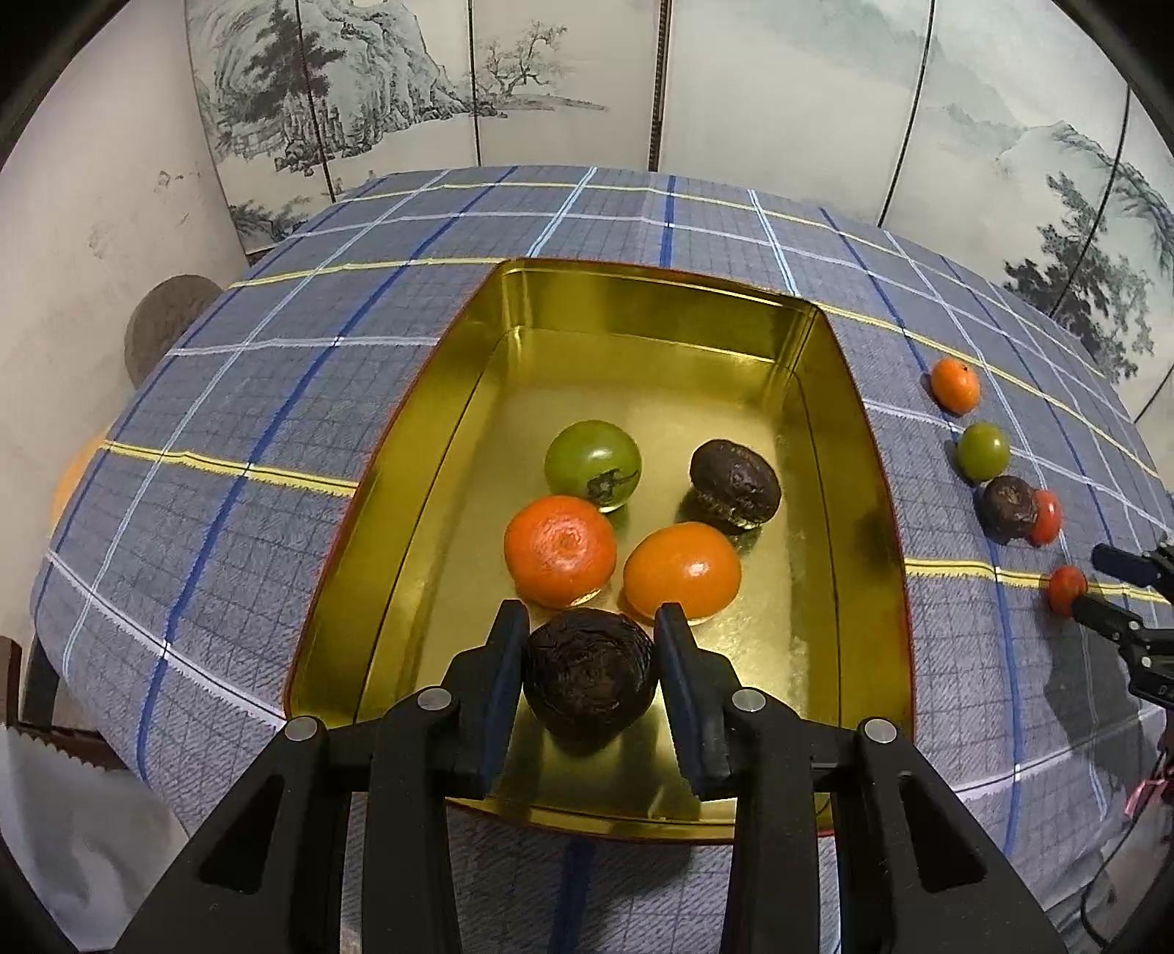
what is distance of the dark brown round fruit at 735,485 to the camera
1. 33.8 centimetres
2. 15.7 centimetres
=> 2.
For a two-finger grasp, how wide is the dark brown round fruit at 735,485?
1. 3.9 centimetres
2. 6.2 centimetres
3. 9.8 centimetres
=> 1.
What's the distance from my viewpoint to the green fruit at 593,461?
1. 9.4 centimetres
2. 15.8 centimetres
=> 2.
